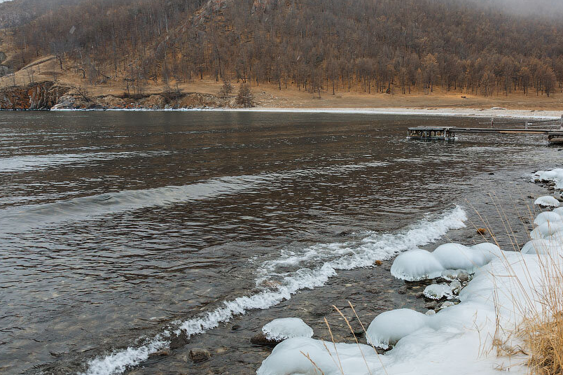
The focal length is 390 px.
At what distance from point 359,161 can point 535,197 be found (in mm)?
10057

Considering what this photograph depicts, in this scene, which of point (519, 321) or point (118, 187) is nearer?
point (519, 321)

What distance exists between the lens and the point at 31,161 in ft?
80.7

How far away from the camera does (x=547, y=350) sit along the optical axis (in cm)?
336

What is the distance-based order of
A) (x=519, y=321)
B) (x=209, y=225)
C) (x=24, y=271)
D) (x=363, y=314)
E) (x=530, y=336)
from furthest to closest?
(x=209, y=225) → (x=24, y=271) → (x=363, y=314) → (x=519, y=321) → (x=530, y=336)

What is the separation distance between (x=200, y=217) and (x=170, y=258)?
306 cm

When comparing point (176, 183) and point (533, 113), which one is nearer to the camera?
point (176, 183)

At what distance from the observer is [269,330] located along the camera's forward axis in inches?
222

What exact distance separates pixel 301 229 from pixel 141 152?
19939mm

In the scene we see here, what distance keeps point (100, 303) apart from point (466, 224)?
27.7 ft

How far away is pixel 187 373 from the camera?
16.7 ft

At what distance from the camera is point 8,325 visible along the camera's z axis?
6452 mm

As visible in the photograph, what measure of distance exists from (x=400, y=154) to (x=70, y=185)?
1750cm

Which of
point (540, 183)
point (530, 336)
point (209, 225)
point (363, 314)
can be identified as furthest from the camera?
point (540, 183)

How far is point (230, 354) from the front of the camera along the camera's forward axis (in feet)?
17.7

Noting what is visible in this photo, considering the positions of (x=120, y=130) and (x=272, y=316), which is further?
(x=120, y=130)

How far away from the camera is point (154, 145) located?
105 ft

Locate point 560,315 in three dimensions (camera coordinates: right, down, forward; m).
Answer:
(2.73, 1.26, 3.62)

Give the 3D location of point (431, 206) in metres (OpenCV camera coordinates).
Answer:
(4.73, 0.60, 11.90)

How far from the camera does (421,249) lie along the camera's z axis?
820 centimetres

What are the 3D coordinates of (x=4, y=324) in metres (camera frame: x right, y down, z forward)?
(-4.07, 2.01, 6.50)

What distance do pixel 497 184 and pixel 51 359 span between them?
48.5 feet

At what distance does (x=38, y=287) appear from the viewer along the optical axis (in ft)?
25.4
